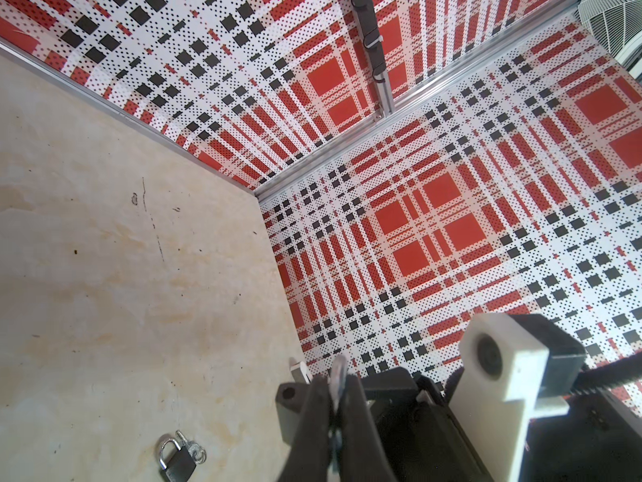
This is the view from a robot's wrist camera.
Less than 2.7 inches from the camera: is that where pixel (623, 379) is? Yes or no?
no

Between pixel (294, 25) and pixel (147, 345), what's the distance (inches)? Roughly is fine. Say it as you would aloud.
twenty-one inches

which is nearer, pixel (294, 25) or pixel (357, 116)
pixel (294, 25)

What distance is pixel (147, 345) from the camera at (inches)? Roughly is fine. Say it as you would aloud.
fourteen inches

